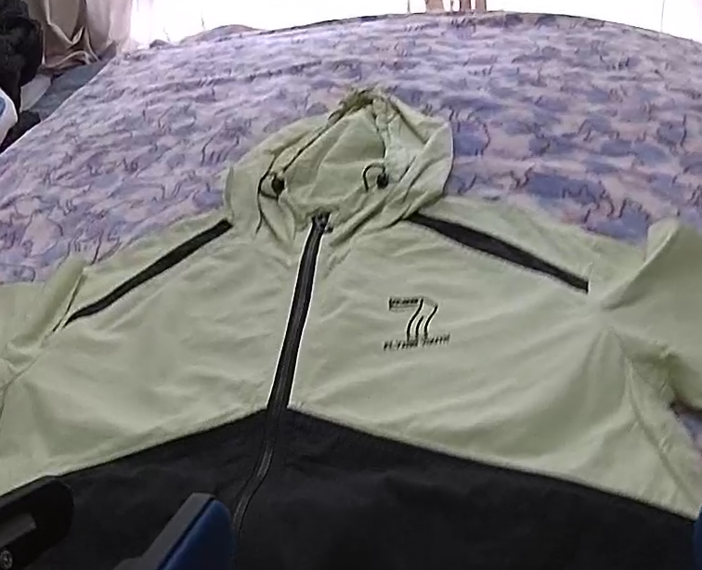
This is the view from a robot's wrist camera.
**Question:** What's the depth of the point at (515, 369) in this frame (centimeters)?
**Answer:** 38.1 cm, roughly.

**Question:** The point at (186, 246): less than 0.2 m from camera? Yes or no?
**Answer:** No

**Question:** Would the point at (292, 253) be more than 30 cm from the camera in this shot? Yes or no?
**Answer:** Yes

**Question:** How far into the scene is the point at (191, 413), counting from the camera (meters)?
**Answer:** 0.402 m, roughly.

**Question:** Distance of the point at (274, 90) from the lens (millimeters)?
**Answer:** 938 mm or so.

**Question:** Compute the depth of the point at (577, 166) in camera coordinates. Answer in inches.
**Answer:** 24.6 in, roughly.

